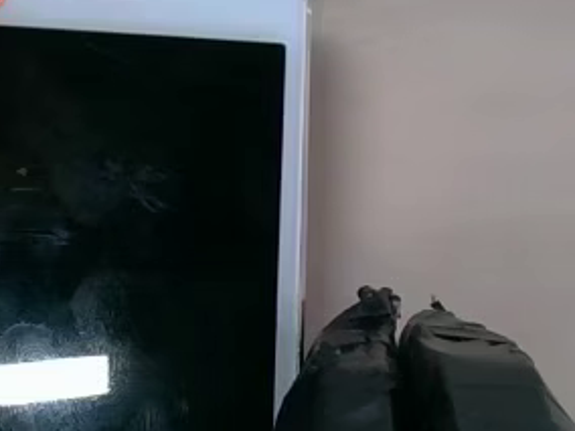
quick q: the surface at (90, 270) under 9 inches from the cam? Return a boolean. True
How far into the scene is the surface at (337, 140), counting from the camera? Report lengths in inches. 4.6 inches.
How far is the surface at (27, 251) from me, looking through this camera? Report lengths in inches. 3.8 inches.
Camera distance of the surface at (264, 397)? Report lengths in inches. 3.6 inches.
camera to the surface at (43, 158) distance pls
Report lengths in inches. 4.0 inches.
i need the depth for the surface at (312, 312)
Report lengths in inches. 4.2 inches.
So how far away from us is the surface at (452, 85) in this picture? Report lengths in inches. 4.7 inches.
